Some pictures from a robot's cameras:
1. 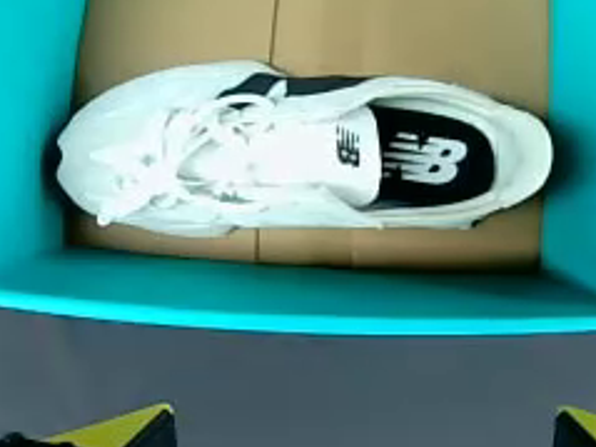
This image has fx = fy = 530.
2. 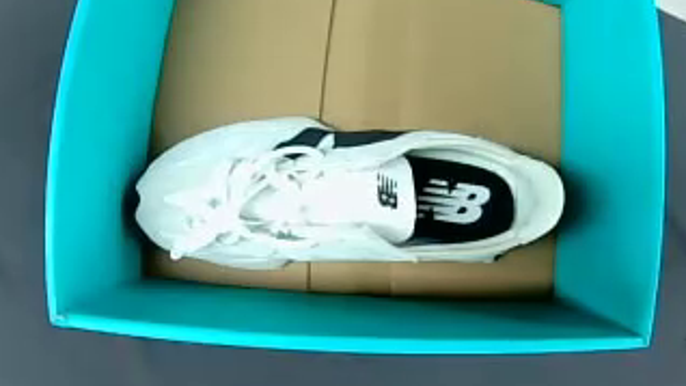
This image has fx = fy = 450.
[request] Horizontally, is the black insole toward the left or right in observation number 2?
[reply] Right
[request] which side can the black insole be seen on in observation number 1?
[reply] Right
